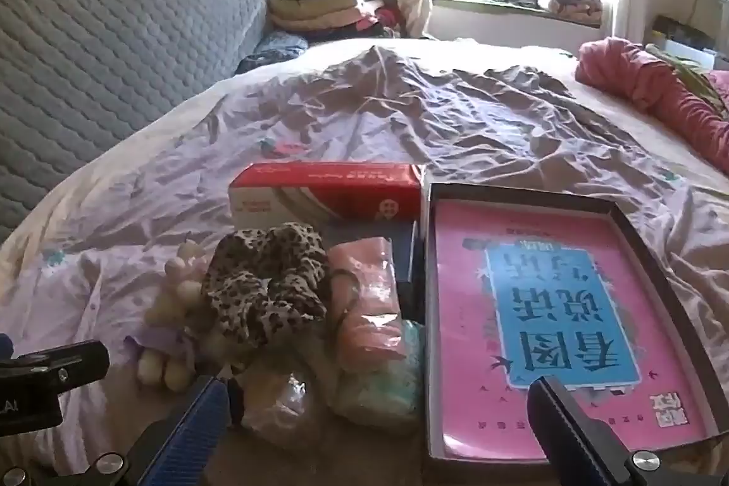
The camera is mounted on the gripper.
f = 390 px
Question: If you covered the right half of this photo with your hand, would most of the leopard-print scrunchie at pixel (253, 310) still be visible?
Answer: yes

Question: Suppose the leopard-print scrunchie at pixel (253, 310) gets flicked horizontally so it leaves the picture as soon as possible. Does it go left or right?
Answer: left

